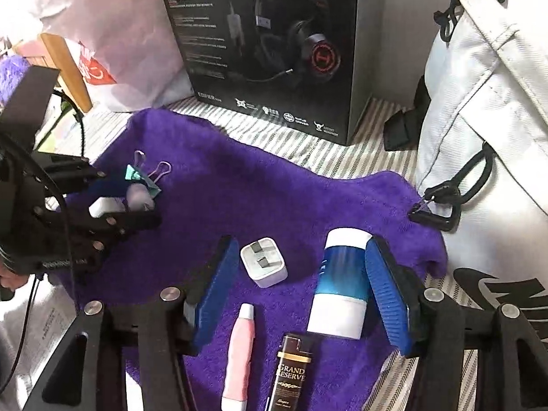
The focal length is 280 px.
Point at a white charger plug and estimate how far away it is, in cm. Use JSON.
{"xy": [264, 262], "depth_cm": 18.0}
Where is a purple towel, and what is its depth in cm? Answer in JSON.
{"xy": [252, 197], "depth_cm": 24.2}
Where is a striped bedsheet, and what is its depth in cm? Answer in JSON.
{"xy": [341, 157], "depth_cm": 27.4}
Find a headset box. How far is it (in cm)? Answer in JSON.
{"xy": [279, 14], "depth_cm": 19.3}
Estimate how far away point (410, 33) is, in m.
0.24
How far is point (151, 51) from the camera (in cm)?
26.6
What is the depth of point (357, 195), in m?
0.20
